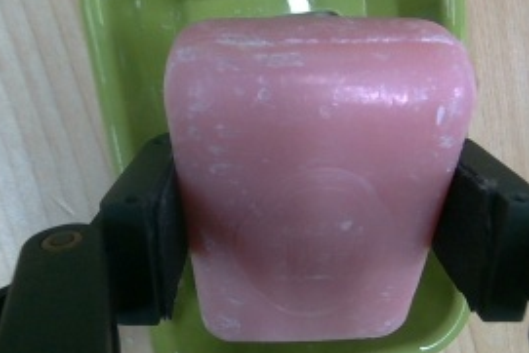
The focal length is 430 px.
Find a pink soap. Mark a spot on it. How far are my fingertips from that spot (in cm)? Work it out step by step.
Where the fingertips would meet: at (315, 172), depth ~ 11.2 cm
Pink soap: at (319, 104), depth ~ 6.1 cm
Ahead = object depth - fingertip depth = 6.1 - 11.2 = -5.1 cm
Right of the fingertips ~ -0.4 cm
Down from the fingertips ~ -1.3 cm
Total distance = sqrt(ahead**2 + right**2 + down**2) = sqrt((-5.1)**2 + (-0.4)**2 + (-1.3)**2) = 5.3 cm
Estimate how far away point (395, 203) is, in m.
0.073
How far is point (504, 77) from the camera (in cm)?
14.9
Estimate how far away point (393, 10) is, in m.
0.121
